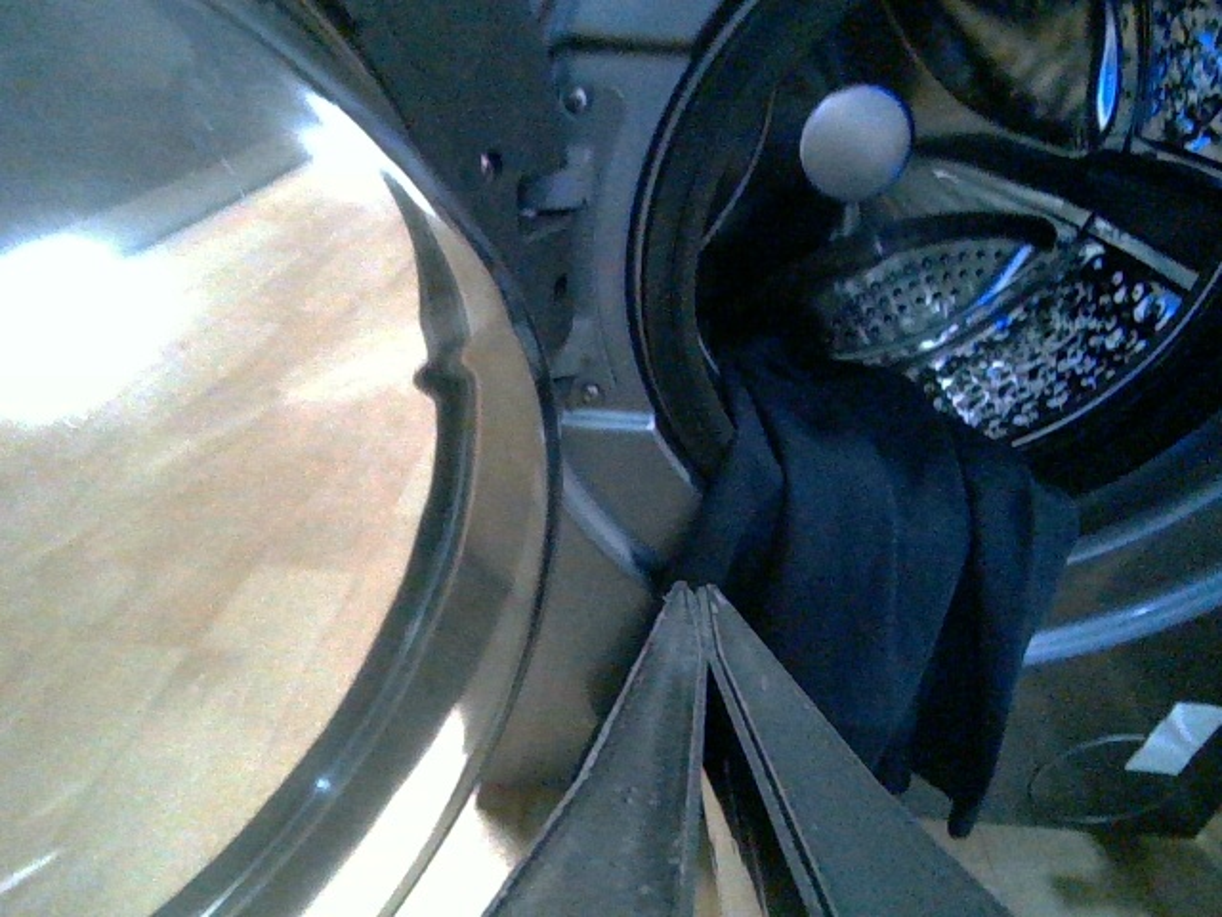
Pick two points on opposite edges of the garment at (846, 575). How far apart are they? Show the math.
Physical size ≈ 22.2 cm
Edge pixels: (696, 522), (1029, 641)
Size in the image = √((1029 - 696)² + (641 - 522)²) = 354 px
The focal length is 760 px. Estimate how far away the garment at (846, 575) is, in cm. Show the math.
Depth = focal length · physical size / size in the image = 760 · 22.2 / 354 = 47.7 cm
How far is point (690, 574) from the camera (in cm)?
48.2
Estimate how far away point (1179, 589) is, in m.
0.484
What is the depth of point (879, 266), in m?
0.796
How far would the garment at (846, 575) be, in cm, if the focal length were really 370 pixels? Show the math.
Depth = focal length · physical size / size in the image = 370 · 22.2 / 354 = 23.2 cm
